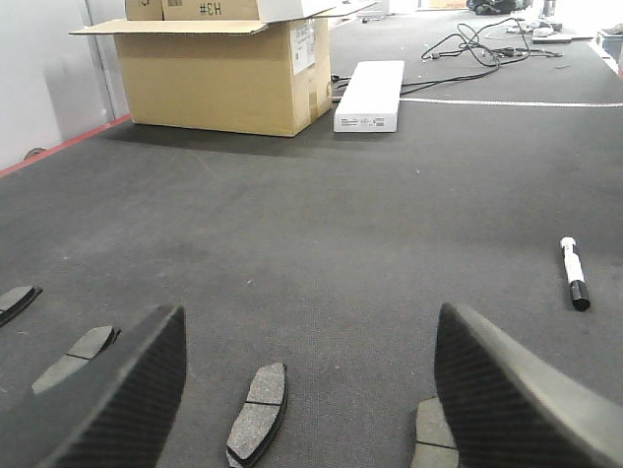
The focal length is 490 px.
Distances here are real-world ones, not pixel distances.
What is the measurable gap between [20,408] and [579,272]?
2.007 ft

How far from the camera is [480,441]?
0.321ft

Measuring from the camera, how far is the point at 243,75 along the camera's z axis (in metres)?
1.055

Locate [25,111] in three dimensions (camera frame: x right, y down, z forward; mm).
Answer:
(-634, -271, 1081)

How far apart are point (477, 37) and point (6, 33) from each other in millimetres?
1796

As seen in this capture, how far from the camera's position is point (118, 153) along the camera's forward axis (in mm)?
1069

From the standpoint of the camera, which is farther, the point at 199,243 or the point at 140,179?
the point at 140,179

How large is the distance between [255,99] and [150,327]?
1027 mm

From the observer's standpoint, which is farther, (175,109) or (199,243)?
(175,109)

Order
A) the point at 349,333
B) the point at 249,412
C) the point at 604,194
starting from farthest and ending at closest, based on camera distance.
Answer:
the point at 604,194 > the point at 349,333 > the point at 249,412

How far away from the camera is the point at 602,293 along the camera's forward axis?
0.558 metres

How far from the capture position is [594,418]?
7.2cm

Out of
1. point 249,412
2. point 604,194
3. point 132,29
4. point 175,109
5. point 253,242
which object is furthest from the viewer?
point 175,109

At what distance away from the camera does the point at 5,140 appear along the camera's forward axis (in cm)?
104.1

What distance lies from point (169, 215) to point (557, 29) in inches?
79.35

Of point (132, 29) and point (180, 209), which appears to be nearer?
point (180, 209)

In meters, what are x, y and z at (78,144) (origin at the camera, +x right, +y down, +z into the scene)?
(-0.542, -0.209, 1.137)

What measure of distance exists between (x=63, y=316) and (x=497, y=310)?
498mm

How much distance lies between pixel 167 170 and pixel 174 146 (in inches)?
5.80

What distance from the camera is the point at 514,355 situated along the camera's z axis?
92 millimetres

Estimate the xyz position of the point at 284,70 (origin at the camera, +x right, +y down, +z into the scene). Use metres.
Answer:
(-0.055, -0.344, 1.015)

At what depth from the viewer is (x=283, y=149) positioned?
1.032m

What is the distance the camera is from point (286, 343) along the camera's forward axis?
0.517m
